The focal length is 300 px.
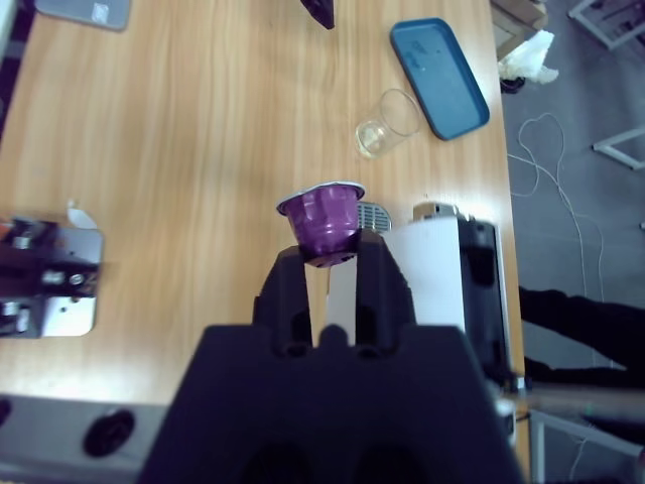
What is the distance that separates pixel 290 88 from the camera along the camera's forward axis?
444mm

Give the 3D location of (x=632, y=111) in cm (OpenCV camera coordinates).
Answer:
(269.4, -130.0, 256.1)

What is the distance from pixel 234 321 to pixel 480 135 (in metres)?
0.573

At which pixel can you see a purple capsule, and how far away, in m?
(323, 218), 0.110 m

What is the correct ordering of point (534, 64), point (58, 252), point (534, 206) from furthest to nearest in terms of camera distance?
point (534, 206), point (534, 64), point (58, 252)

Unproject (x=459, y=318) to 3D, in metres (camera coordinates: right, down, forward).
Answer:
(0.103, 0.050, 0.241)

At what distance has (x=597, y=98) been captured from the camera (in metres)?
2.315

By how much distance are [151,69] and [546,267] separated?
211.9cm

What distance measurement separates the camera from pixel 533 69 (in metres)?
1.391

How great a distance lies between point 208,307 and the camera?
362 mm

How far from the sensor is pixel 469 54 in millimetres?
611

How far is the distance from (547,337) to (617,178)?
1.559 m

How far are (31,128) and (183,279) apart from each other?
8.97 inches

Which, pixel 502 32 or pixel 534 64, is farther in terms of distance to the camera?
pixel 534 64

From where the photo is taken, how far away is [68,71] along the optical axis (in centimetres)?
33.2

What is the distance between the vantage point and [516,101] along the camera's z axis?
1.879 meters

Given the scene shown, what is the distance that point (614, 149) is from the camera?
2.224m

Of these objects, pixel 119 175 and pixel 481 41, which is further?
pixel 481 41
